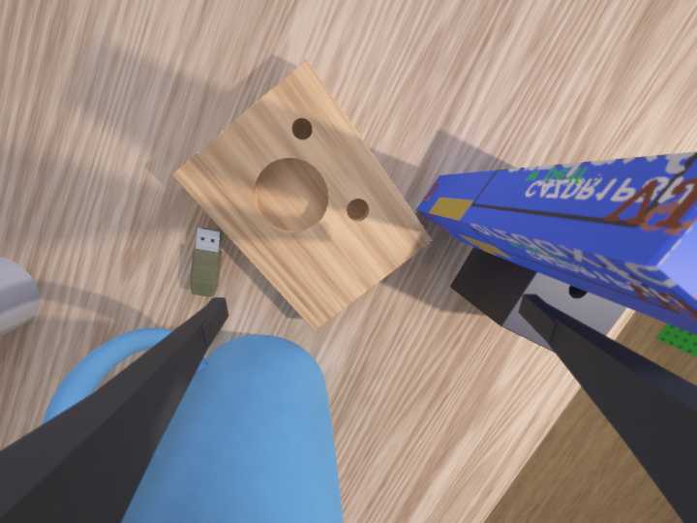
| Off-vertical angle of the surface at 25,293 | 4° |
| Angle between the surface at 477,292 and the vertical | 0° |
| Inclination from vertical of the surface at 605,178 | 0° |
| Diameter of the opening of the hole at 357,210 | 1.2 cm |
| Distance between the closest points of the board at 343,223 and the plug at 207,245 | 0.5 cm |
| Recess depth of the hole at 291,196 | 0.9 cm |
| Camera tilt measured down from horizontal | 75° |
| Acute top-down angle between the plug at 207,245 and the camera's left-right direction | 78° |
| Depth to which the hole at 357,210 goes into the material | 1.0 cm |
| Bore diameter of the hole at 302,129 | 1.0 cm |
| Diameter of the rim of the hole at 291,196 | 3.8 cm |
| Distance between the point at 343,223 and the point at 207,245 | 7.6 cm |
